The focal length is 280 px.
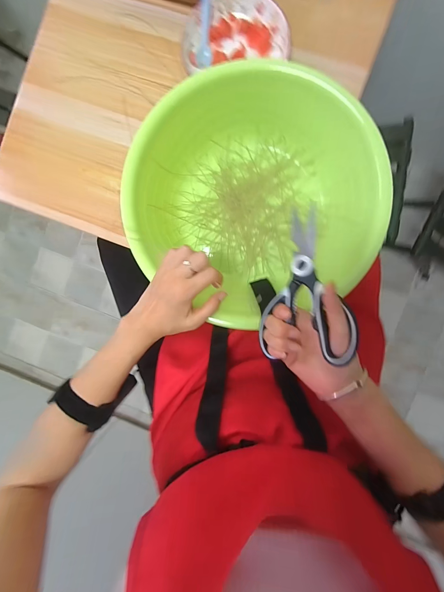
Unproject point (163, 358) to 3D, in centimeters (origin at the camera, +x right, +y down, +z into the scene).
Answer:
(-10.0, 10.5, 48.7)

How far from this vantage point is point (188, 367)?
0.476m

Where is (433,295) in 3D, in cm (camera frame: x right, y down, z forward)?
(71.5, -0.6, 93.6)

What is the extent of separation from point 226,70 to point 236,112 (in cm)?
6.5

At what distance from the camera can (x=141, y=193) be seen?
387 millimetres

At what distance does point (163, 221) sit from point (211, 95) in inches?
7.75

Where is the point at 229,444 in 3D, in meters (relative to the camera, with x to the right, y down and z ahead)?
(0.009, 0.175, 0.343)

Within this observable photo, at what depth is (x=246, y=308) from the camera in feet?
1.623

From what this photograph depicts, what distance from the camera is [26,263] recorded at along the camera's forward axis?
3.607 ft

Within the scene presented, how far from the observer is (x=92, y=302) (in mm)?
1094

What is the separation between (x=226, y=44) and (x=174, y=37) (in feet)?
0.310

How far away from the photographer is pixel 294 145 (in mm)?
452

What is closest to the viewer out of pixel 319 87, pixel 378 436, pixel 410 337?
pixel 378 436

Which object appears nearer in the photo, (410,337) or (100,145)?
(100,145)

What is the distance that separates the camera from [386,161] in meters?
0.358

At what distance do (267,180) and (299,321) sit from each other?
0.871ft

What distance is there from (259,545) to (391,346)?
0.954 metres

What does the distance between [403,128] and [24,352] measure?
1.528 meters

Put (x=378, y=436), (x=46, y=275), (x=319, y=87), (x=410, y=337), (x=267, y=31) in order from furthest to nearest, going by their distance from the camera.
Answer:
(x=46, y=275)
(x=410, y=337)
(x=267, y=31)
(x=319, y=87)
(x=378, y=436)

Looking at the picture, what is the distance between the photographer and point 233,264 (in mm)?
489

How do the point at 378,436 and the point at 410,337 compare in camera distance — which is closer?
the point at 378,436

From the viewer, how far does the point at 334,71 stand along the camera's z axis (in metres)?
0.453
